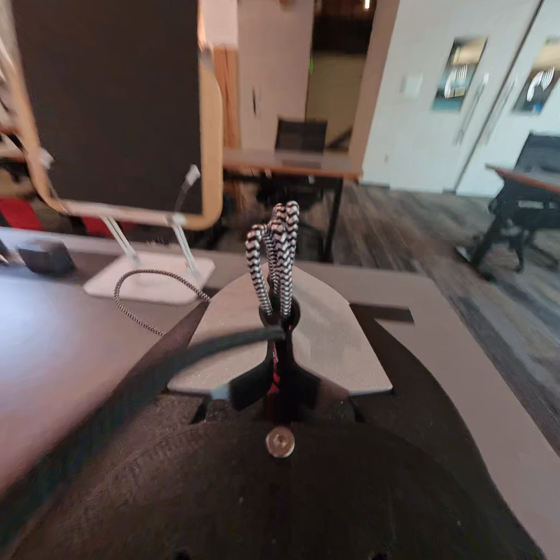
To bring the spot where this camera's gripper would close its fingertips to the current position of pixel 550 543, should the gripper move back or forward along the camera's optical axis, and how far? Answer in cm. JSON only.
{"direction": "forward", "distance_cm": 7.4}

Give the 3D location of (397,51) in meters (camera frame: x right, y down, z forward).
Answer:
(1.637, -3.191, 3.276)

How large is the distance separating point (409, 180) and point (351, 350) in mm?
5021

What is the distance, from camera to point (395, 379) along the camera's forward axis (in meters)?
0.067

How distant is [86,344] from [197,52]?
0.457 metres

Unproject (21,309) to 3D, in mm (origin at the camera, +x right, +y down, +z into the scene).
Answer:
(-462, 53, 421)

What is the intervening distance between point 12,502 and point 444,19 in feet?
16.929

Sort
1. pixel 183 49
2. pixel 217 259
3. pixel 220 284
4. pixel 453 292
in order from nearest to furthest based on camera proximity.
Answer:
pixel 183 49 < pixel 220 284 < pixel 217 259 < pixel 453 292

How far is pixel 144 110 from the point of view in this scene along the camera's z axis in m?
0.351

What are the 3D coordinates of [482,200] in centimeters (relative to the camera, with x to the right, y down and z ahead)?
(330.2, -130.2, 383.5)

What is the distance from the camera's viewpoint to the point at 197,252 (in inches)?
24.51

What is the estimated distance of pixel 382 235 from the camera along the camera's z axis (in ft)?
8.272

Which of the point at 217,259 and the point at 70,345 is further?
the point at 217,259

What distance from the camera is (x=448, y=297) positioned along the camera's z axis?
5.540 feet

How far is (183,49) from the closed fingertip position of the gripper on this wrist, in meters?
0.381

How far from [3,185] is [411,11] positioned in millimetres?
5467

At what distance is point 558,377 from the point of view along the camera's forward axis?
1190 mm

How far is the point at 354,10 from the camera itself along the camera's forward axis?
4618mm

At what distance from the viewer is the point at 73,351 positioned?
14.04 inches

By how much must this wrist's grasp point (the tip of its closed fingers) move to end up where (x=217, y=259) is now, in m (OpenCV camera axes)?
(-0.159, -0.044, 0.455)

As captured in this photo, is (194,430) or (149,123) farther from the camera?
(149,123)

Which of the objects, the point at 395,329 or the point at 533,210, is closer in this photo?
the point at 395,329

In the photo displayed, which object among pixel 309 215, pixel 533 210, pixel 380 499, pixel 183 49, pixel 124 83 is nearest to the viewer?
pixel 380 499

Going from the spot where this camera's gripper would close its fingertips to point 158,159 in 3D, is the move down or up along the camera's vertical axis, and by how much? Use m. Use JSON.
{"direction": "up", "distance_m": 0.182}

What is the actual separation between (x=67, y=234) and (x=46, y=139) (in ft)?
7.481

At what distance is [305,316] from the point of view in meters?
0.089

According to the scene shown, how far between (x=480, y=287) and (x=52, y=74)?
241.2 centimetres
